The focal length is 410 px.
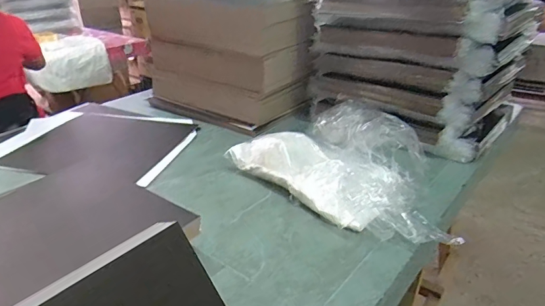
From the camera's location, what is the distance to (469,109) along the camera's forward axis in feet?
3.450

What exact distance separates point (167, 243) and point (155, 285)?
4.7 cm

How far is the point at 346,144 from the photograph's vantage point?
0.932 meters

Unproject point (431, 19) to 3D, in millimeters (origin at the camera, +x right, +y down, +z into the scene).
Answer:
(390, -328, 995)

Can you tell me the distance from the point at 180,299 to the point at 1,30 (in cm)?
161.2

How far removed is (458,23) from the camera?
917 millimetres

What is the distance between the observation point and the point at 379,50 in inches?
43.13

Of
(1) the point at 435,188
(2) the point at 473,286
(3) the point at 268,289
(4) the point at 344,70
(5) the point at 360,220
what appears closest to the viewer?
(3) the point at 268,289

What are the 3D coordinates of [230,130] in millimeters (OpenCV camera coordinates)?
(-131, -71, 1270)

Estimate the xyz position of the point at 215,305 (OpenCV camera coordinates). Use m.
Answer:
(-0.063, 0.168, 0.447)

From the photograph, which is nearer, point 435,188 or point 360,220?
point 360,220

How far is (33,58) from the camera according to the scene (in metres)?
1.767

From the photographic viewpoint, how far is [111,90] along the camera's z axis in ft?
8.845

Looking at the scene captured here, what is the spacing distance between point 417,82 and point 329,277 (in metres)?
0.618

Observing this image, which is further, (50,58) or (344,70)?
(50,58)

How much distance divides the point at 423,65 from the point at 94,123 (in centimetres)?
96.4

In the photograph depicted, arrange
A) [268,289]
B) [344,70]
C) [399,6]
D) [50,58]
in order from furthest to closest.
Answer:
[50,58], [344,70], [399,6], [268,289]

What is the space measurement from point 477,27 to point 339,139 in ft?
1.315

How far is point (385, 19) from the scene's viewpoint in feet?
3.297

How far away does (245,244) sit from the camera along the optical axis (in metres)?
0.777

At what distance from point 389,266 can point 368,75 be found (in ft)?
2.053

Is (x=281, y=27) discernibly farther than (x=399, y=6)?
Yes

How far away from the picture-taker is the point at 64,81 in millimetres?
2186
